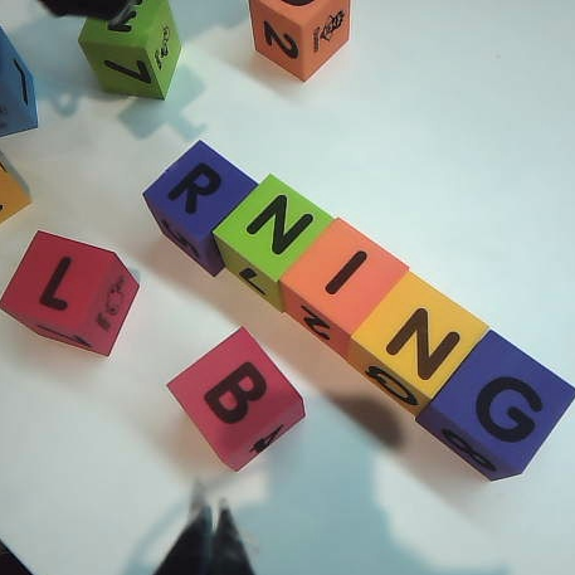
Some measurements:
Does a 3.1 cm opening suffice to grasp the row R-N-I-N-G across its width?
No

How far from the camera would you say the row R-N-I-N-G is (cm)? Tell me briefly.
Somewhere near 30.2 cm.

What is the real-world size of the row R-N-I-N-G at its longest (cm)? Tell me briefly.
About 24.9 cm, I think.

